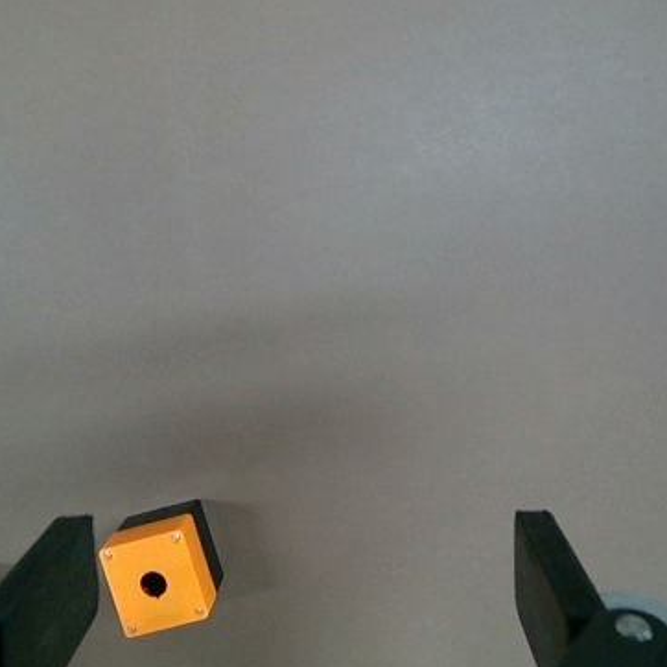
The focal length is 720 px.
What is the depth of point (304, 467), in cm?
62.4
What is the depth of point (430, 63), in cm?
59.5
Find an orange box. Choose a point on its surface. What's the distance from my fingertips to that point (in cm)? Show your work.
Where the fingertips would meet: at (305, 524), depth ≈ 16.4 cm
Orange box: at (161, 566), depth ≈ 56.7 cm
Forward = object depth − fingertip depth = 56.7 − 16.4 = 40.3 cm
Right of the fingertips ≈ -14.2 cm
Down from the fingertips ≈ 18.2 cm
Straight-line distance = √(forward² + right² + down²) = √(40.3² + (-14.2)² + 18.2²) = 46.4 cm
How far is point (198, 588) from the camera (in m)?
0.569
